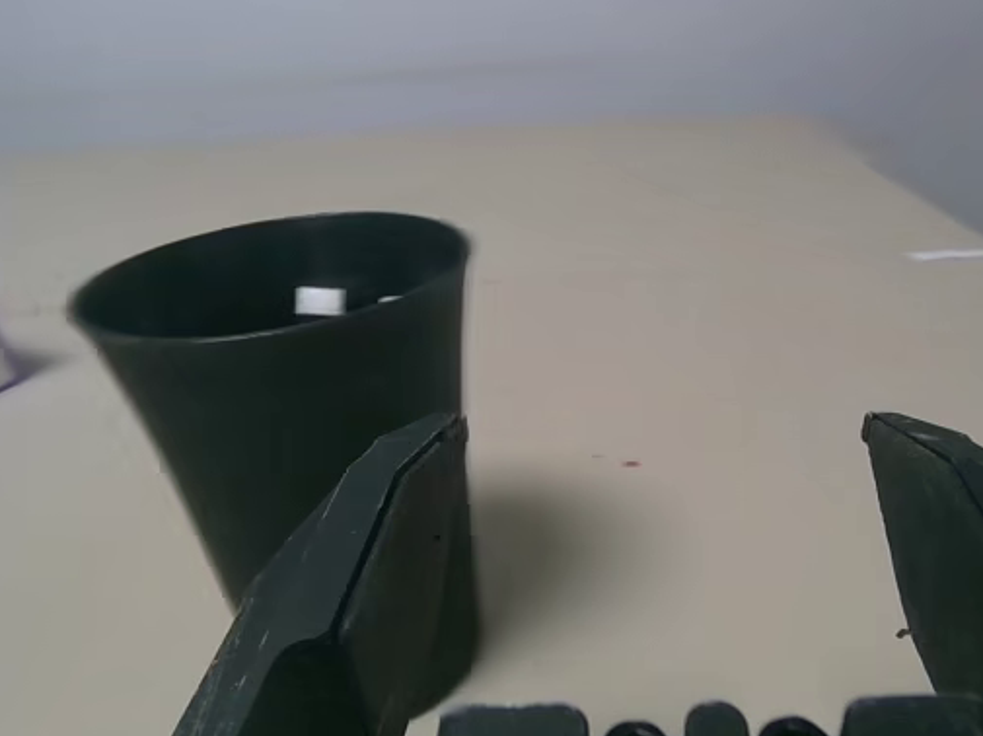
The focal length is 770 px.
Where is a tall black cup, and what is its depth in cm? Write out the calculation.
Position in the image: (259, 398)
Edges: (156, 445), (462, 275)
Size in pixels = √((462 − 156)² + (445 − 275)²) = 350 px
Real size ≈ 7.3 cm
Distance = focal length × real size ÷ size in pixels = 770 × 7.3 ÷ 350 = 16.1 cm
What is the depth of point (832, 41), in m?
1.10
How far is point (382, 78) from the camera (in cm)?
111.8
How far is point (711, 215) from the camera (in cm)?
60.6
